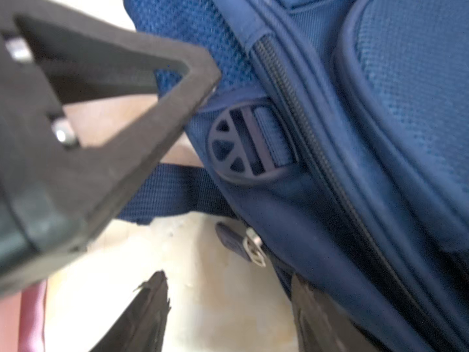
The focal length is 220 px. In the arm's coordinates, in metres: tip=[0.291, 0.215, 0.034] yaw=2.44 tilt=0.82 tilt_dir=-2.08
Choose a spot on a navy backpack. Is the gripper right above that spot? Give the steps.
Navy backpack: pixel (363, 132)
Where the gripper would land: (234, 281)
Offset right in the picture ~ 0.056 m
Offset up in the picture ~ 0.054 m
Picture right, in the arm's axes = (cos(yaw), sin(yaw)) = (cos(2.44), sin(2.44)) = (-0.764, 0.645)
Picture up, in the arm's axes = (-sin(yaw), cos(yaw)) = (-0.645, -0.764)
Move = offset right * picture right + offset up * picture up = 0.056 * (-0.764, 0.645) + 0.054 * (-0.645, -0.764) = (-0.078, -0.005) m
New position = tip + move = (0.291, 0.215) + (-0.078, -0.005) = (0.213, 0.210) m
Length of the move = sqrt((-0.078)**2 + (-0.005)**2) = 0.078 m
Lined up (within 0.02 m)? 0.078 >= 0.02, so no
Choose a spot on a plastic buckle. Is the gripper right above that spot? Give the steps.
Plastic buckle: pixel (243, 162)
Where the gripper would land: (234, 281)
Offset right in the picture ~ 0.011 m
Offset up in the picture ~ 0.046 m
Picture right, in the arm's axes = (cos(yaw), sin(yaw)) = (cos(2.44), sin(2.44)) = (-0.764, 0.645)
Picture up, in the arm's axes = (-sin(yaw), cos(yaw)) = (-0.645, -0.764)
Move = offset right * picture right + offset up * picture up = 0.011 * (-0.764, 0.645) + 0.046 * (-0.645, -0.764) = (-0.038, -0.028) m
New position = tip + move = (0.291, 0.215) + (-0.038, -0.028) = (0.253, 0.187) m
Length of the move = sqrt((-0.038)**2 + (-0.028)**2) = 0.047 m
Lined up (within 0.02 m)? 0.047 >= 0.02, so no
